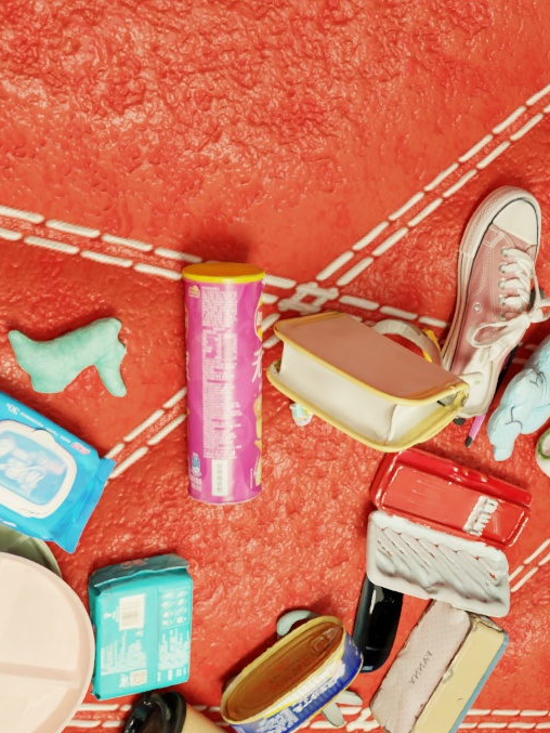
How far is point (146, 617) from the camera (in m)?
0.913
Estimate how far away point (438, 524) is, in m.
1.036
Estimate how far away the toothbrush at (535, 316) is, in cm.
107.0
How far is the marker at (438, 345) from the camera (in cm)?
103.6
